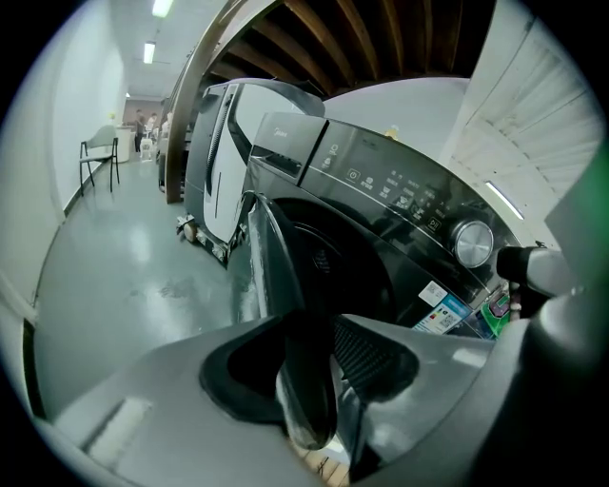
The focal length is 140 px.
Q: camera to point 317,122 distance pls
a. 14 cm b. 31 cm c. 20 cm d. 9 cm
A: c
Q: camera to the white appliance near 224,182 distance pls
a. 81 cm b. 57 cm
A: b
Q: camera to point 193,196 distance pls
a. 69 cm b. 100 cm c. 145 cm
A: a
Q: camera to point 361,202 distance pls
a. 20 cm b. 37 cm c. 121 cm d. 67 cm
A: a
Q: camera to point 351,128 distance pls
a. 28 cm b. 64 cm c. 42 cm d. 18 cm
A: d
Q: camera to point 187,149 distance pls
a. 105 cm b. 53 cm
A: a
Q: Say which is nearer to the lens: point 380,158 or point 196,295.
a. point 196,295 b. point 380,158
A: b
